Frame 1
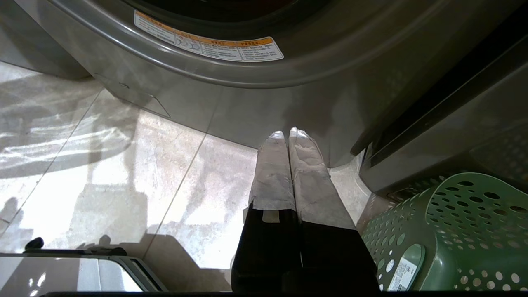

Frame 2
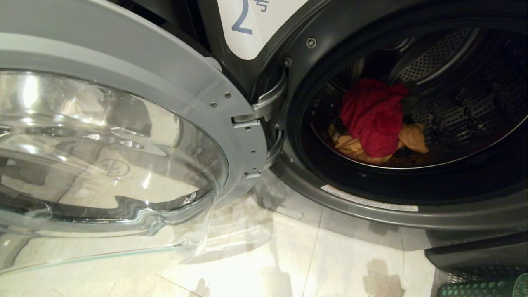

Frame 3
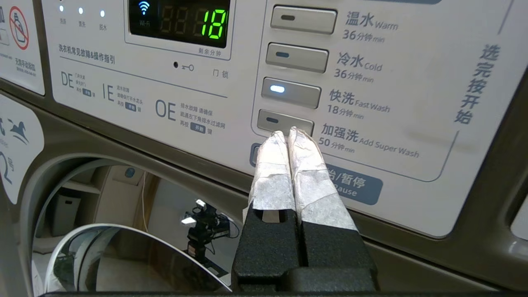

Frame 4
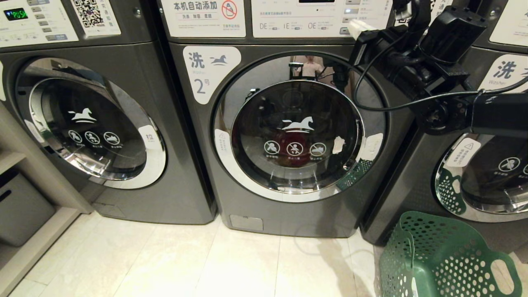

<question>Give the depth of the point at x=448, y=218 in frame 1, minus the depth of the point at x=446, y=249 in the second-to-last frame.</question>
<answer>370 millimetres</answer>
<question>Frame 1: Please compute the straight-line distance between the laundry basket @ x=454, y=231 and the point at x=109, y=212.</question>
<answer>Roughly 761 millimetres</answer>
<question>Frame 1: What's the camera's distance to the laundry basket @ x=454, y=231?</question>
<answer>Roughly 532 millimetres</answer>
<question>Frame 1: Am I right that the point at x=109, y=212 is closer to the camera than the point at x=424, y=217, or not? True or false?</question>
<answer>False</answer>
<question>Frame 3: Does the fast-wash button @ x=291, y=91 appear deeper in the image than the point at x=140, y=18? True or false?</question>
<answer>False</answer>
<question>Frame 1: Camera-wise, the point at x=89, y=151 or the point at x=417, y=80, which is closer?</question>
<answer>The point at x=417, y=80</answer>
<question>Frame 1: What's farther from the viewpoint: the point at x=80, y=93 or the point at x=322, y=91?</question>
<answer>The point at x=80, y=93</answer>
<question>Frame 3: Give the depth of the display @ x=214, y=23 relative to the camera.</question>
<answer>Roughly 154 millimetres</answer>
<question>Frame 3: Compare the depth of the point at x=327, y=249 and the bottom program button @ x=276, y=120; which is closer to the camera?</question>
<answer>The point at x=327, y=249</answer>
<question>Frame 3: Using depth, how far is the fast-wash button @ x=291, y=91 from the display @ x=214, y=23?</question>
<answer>Roughly 61 millimetres</answer>
